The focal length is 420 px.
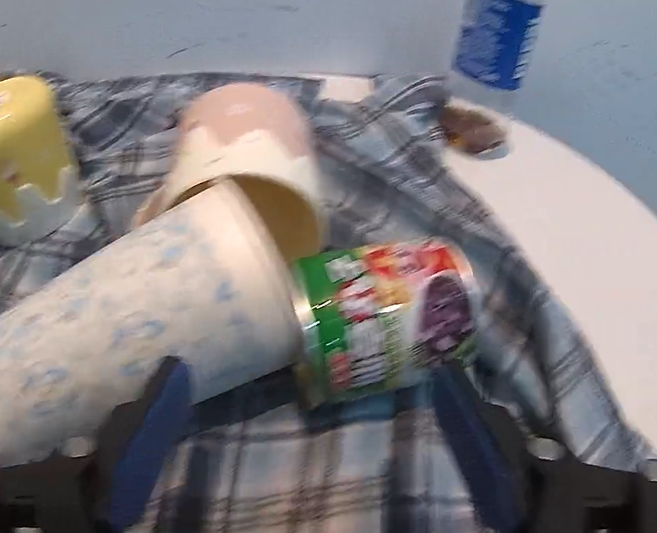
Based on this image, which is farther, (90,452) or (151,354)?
(151,354)

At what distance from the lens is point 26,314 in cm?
12.6

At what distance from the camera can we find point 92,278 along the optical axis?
133 millimetres

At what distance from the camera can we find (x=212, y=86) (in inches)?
14.90

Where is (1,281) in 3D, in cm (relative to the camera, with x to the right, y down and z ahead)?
(-20.3, 1.1, 20.3)

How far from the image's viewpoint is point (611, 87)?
16.81 inches

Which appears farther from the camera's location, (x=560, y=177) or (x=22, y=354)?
(x=560, y=177)

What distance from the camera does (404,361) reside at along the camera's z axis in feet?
0.50

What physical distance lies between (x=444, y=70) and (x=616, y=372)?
354 millimetres

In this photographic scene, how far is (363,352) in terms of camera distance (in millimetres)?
147

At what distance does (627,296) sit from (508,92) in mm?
184

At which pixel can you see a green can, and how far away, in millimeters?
(383, 323), 149 millimeters

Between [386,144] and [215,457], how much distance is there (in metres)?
0.23

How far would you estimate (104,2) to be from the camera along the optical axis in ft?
1.05

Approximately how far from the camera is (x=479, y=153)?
0.35 metres

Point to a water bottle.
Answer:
[503,8]

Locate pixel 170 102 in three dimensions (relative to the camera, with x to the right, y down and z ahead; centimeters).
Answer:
(-13.8, -14.4, 33.2)

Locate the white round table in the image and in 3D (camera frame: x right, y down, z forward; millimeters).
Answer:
[651,302], at (253, 30, 256)

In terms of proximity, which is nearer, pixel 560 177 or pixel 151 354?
pixel 151 354

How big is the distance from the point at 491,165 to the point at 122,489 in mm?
352
